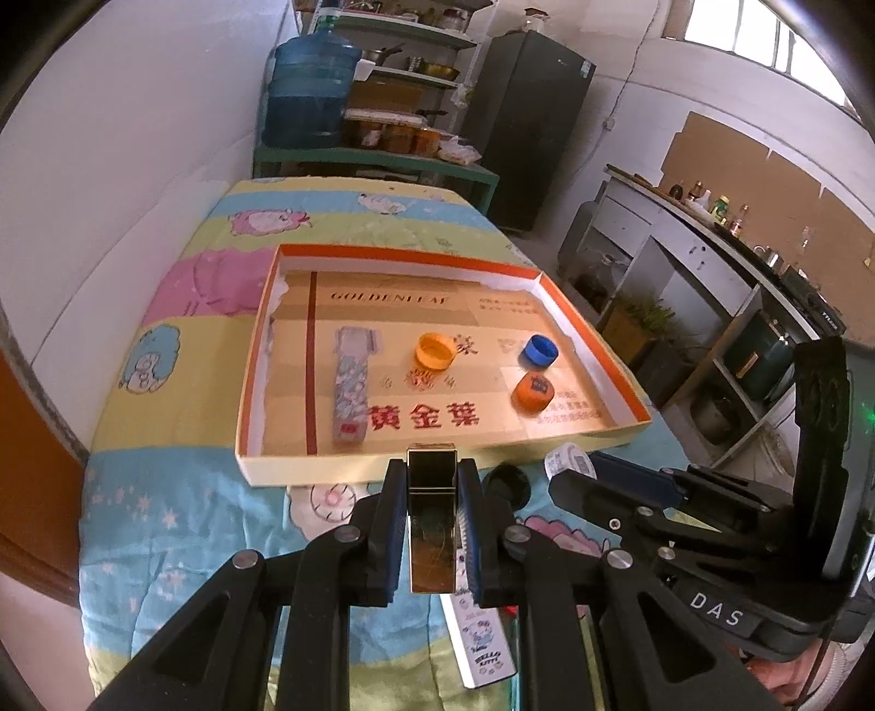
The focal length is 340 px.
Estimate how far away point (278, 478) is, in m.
0.155
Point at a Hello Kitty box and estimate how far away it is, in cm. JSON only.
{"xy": [482, 640], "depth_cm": 12.5}
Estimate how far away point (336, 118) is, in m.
0.758
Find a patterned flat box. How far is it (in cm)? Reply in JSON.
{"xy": [350, 394], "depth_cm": 19.2}
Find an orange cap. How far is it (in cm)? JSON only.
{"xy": [435, 350], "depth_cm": 25.8}
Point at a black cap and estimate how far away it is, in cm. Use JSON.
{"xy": [509, 484], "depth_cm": 18.8}
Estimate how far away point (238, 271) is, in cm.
28.4
